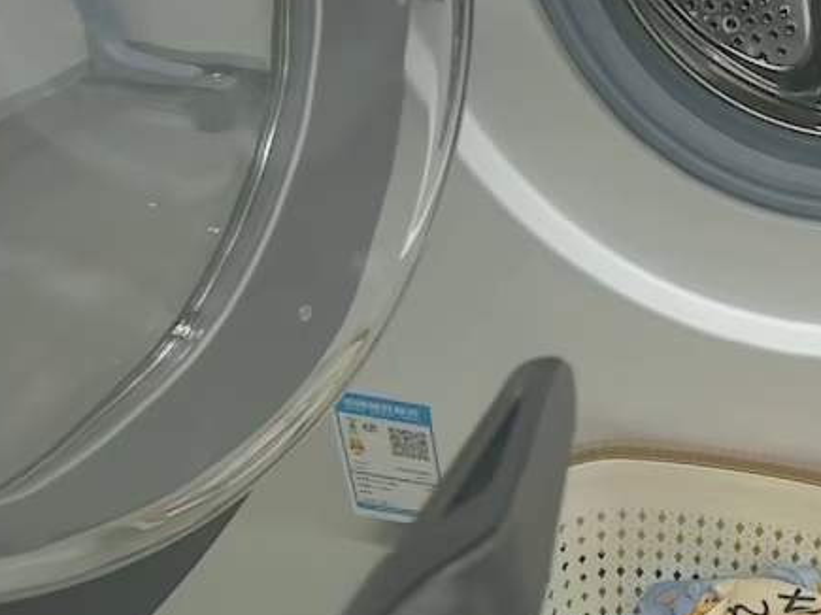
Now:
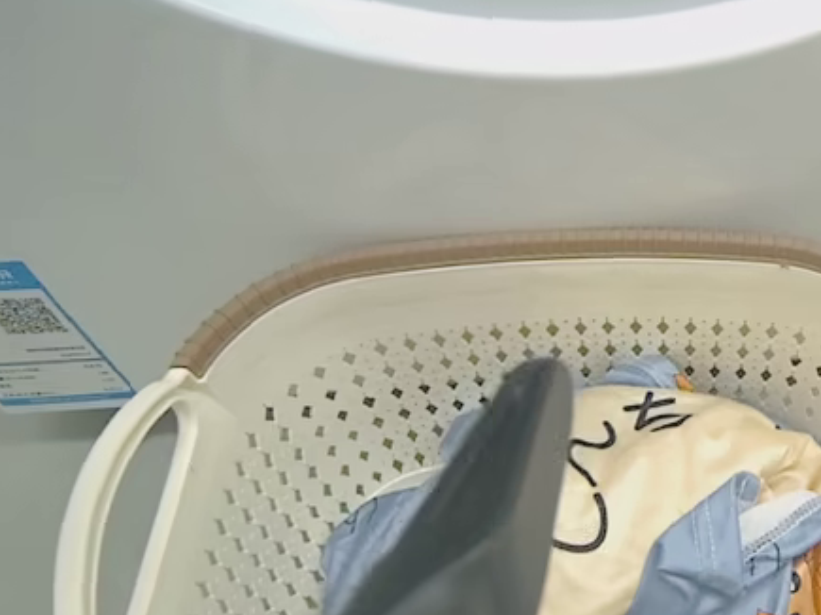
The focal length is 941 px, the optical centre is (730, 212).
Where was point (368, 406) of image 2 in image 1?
[600, 558]
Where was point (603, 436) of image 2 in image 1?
[760, 609]
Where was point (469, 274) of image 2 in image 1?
[694, 473]
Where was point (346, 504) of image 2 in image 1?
out of view
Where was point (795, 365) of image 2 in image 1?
out of view
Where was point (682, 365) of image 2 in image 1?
out of view
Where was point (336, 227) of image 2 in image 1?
[620, 421]
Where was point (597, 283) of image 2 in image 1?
[777, 500]
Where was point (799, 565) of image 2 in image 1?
out of view
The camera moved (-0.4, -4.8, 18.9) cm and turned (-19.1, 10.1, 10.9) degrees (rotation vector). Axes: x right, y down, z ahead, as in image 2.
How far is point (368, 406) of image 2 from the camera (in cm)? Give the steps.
In image 1: (600, 558)
Lens distortion: small
With the camera's turn undone = (600, 558) rotated by (19.1, -10.1, -10.9) degrees = (477, 270)
Disparity in y = 270 - 406 = -136 px
Pixels from centre = 270 - 212 = 58 px
Depth = (focal length · move down - pixels from centre · move ahead) / disparity = (941 · (-4.8) - 58 · 18.9) / (-136) = (-4516.8 - 1096.2) / (-136) = -5613 / (-136) = 41.3 cm
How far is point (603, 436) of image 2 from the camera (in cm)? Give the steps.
In image 1: (760, 609)
Lens distortion: small
With the camera's turn undone = (760, 609) rotated by (19.1, -10.1, -10.9) degrees = (638, 280)
Disparity in y = 280 - 436 = -156 px
Pixels from centre = 280 - 212 = 68 px
Depth = (focal length · move down - pixels from centre · move ahead) / disparity = (941 · (-4.8) - 68 · 18.9) / (-156) = (-4516.8 - 1285.2) / (-156) = -5802 / (-156) = 37.2 cm
